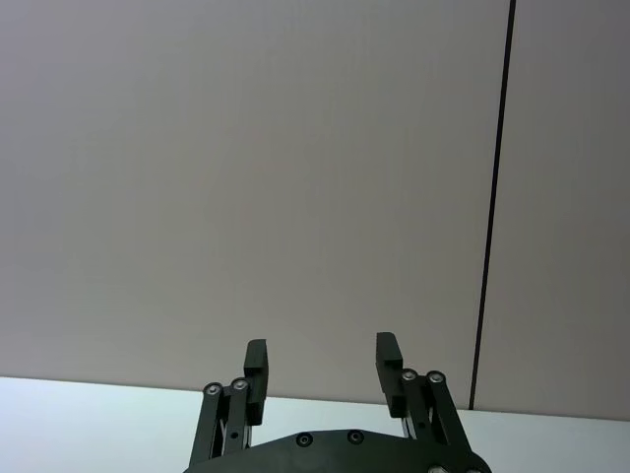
Find the real distance, not the image one, between the spot at <511, 388> and the spot at <303, 108>.
Answer: 13.6 inches
How far into the scene is the spot at <383, 264>, counting from the camera?
Answer: 14.4 inches
What depth does the camera see the spot at <303, 108> at?
Answer: 12.9 inches
